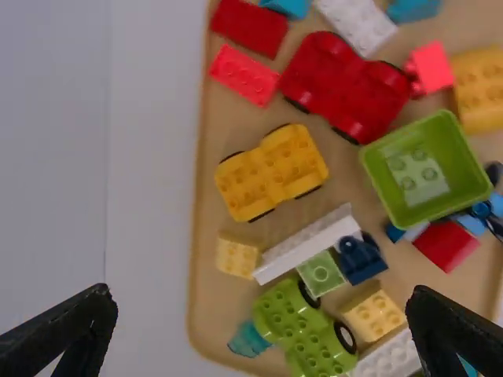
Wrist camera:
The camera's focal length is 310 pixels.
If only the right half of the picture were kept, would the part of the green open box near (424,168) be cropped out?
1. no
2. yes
1
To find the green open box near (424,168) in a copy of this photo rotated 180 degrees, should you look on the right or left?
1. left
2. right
1
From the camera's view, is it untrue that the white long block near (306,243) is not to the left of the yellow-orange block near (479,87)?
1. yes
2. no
1
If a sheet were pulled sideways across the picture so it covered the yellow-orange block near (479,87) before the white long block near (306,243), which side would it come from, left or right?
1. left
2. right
2
